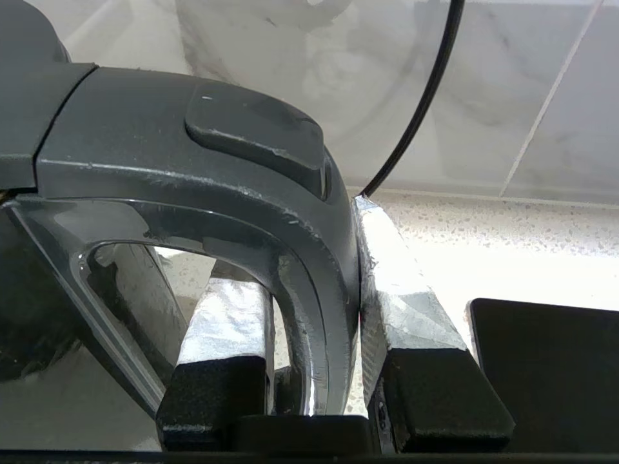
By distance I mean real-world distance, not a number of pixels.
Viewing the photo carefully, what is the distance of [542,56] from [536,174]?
0.096 m

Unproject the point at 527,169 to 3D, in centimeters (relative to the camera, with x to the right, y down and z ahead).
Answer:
(16.3, -4.7, 33.2)

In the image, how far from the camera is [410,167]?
341mm

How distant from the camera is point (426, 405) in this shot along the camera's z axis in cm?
7.0

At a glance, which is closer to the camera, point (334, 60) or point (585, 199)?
point (334, 60)

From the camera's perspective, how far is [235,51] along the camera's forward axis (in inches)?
11.06

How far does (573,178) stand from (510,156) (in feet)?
0.174

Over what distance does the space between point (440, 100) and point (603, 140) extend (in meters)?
0.118

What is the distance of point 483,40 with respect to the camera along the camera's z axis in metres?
0.264

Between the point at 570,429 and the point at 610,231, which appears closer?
the point at 570,429

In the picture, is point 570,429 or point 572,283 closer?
point 570,429

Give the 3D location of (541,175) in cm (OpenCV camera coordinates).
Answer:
(17.5, -4.3, 33.6)

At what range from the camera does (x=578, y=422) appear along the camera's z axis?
27.6cm

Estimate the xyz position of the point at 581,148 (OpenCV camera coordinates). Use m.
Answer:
(0.191, -0.059, 0.315)

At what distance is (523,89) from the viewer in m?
0.286

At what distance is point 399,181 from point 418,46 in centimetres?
11.0

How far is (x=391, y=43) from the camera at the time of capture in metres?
0.270

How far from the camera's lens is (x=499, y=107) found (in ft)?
0.974

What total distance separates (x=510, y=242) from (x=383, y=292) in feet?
1.011

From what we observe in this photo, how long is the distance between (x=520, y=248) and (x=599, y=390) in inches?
4.64

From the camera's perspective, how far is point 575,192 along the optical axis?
1.133 feet
